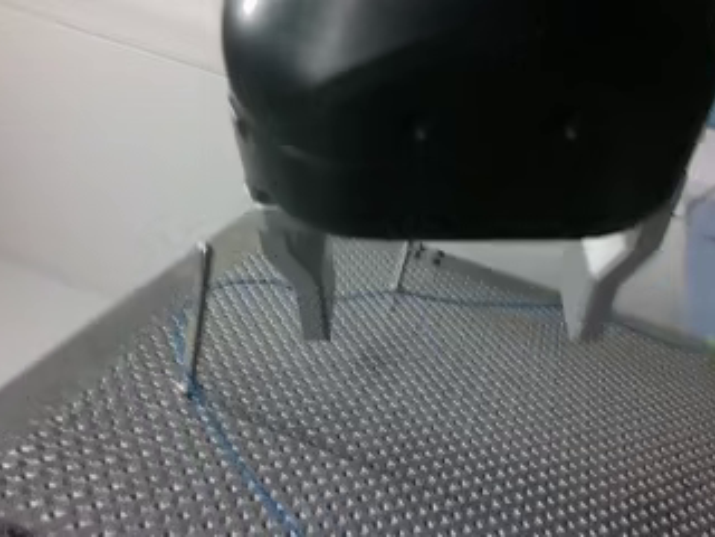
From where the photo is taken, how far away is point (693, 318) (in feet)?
3.534

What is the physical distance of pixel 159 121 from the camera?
1598 millimetres

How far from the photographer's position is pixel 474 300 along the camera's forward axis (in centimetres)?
91.7

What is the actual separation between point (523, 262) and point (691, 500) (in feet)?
2.518

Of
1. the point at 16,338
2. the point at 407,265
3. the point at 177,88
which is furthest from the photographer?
the point at 16,338

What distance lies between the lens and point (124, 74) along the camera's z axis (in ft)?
5.178

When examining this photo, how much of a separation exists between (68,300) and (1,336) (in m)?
0.209

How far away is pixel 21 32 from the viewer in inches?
63.97

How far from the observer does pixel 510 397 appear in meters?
0.741

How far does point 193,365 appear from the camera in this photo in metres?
0.629

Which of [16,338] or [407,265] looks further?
[16,338]

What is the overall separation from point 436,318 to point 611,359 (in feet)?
0.767

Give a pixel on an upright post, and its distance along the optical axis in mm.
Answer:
(197,314), 602 mm

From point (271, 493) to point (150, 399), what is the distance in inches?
5.89

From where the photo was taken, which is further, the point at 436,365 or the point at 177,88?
the point at 177,88

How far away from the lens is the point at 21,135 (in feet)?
5.742

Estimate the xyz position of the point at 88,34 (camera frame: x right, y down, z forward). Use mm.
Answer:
(-593, -516, 1567)

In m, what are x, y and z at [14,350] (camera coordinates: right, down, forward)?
(-0.785, 0.189, 1.615)
